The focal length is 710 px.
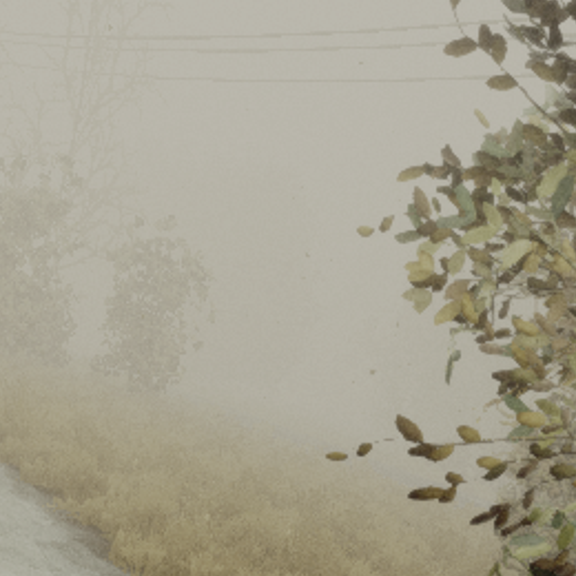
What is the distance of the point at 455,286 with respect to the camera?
3.85 meters

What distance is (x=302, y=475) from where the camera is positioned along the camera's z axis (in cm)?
1419

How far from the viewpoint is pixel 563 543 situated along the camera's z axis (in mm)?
3085

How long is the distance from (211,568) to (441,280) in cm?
344

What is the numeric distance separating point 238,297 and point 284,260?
4.57 metres

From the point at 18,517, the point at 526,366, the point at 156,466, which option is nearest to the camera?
the point at 526,366

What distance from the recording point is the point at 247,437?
1819cm

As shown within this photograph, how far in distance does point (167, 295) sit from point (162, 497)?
41.0 ft

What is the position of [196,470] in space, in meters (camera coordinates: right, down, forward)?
(-1.34, 2.67, 9.89)

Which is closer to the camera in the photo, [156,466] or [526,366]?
[526,366]

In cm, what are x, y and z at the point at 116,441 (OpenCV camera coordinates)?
(-306, 275, 1203)

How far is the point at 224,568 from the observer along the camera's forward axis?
6.06 metres

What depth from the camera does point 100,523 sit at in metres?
7.29

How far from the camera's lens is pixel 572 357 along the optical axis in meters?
3.80

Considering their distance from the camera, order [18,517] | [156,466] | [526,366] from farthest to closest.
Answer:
[156,466] → [18,517] → [526,366]

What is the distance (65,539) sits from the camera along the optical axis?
21.9ft
